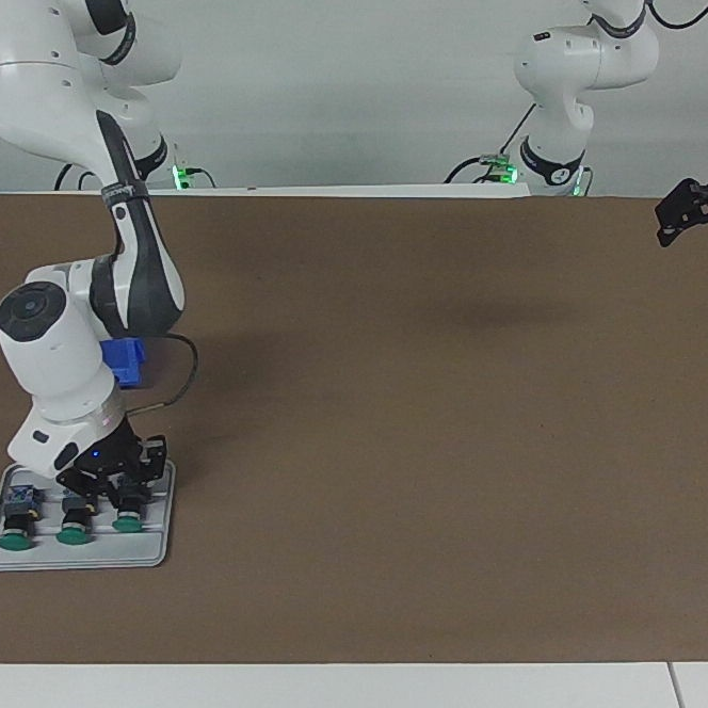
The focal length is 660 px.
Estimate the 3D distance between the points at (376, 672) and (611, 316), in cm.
66.5
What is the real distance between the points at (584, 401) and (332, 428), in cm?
38.6
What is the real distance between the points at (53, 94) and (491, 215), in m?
0.789
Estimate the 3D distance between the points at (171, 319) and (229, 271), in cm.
40.0
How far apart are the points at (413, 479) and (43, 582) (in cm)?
50.2
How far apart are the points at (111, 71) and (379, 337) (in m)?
0.631
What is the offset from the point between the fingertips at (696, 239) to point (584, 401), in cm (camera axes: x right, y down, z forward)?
-6.0, 22.0, 20.4
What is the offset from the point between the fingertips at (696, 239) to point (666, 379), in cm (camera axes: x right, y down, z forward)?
7.8, 18.8, 22.9
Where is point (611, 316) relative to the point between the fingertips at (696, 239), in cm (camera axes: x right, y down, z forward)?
1.9, 8.9, 29.6
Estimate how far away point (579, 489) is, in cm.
91.8
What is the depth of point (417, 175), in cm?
203.6
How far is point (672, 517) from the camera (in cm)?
89.5
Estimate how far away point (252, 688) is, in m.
0.768
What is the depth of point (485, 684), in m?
0.774
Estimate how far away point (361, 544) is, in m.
0.870
